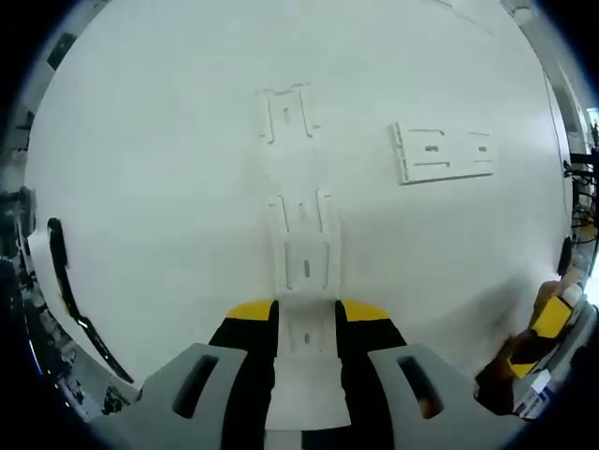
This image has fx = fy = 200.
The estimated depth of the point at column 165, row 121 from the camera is 14.5 centimeters.
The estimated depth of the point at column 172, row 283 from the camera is 16.7 centimeters.
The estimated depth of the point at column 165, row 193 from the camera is 15.5 centimeters.
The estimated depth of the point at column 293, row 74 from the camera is 13.9 centimeters.
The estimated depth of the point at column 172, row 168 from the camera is 15.2 centimeters.
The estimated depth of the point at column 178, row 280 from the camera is 16.6 centimeters.
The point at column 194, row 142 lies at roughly 14.8 centimeters from the camera.
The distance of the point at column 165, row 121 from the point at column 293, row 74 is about 13.4 centimeters.
